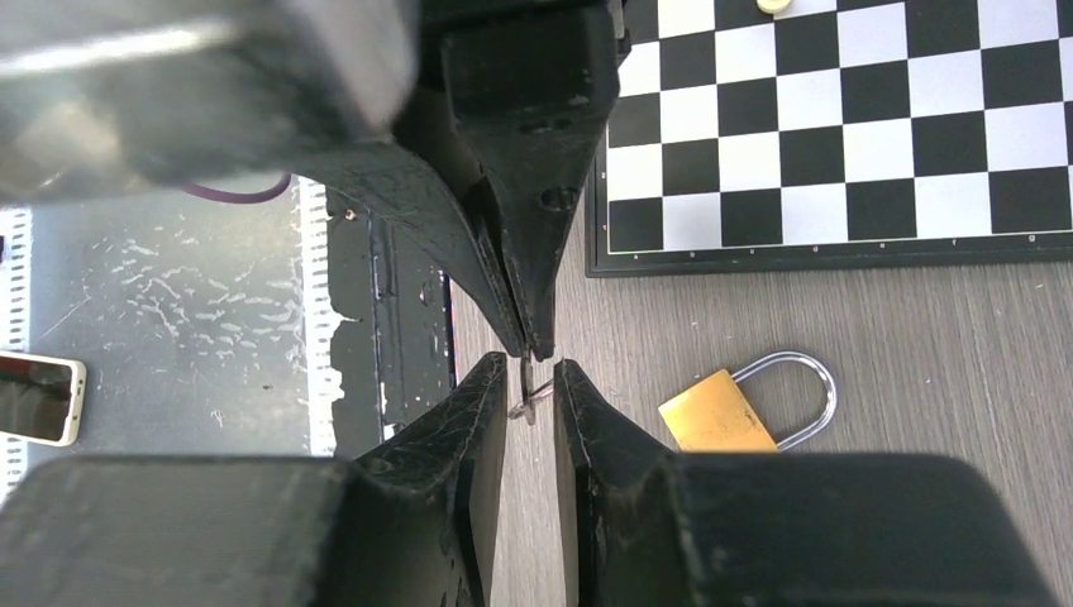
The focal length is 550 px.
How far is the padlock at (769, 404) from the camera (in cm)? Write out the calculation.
Physical size ≈ 10.0 cm
Edge pixels: (675, 436), (834, 383)
Size in the image = sqrt((834 - 675)^2 + (436 - 383)^2) = 168 px
Depth = focal length * physical size / size in the image = 550 * 10.0 / 168 = 32.7 cm
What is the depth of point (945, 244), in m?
0.304
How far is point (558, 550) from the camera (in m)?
0.376
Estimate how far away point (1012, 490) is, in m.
0.304
